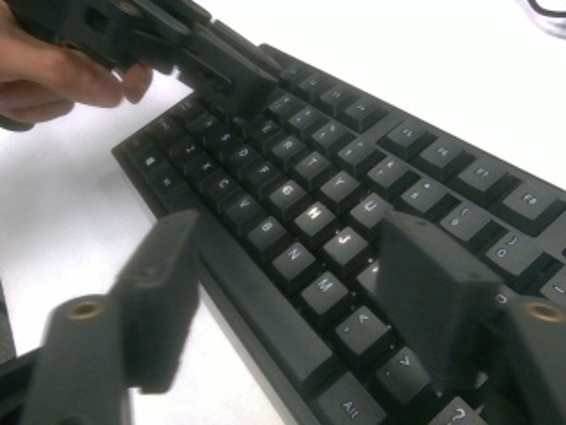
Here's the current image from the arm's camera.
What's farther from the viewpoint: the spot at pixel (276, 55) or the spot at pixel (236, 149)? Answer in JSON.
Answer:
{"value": "spot at pixel (276, 55)"}
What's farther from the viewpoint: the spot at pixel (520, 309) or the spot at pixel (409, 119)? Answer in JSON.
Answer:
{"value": "spot at pixel (409, 119)"}
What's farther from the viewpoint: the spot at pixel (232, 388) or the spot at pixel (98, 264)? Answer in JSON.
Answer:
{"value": "spot at pixel (98, 264)"}
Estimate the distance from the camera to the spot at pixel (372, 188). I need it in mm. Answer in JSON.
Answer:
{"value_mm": 172}
